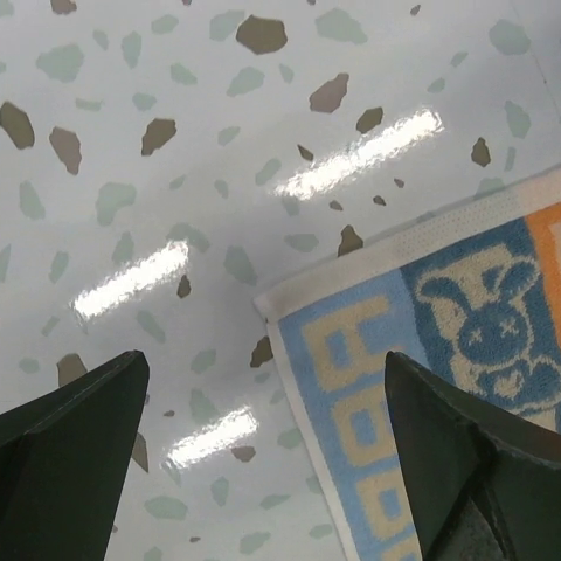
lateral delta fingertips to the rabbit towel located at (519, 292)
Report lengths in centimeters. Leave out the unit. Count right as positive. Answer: 11.6
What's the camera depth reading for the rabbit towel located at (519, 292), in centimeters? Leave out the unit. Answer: 21.1
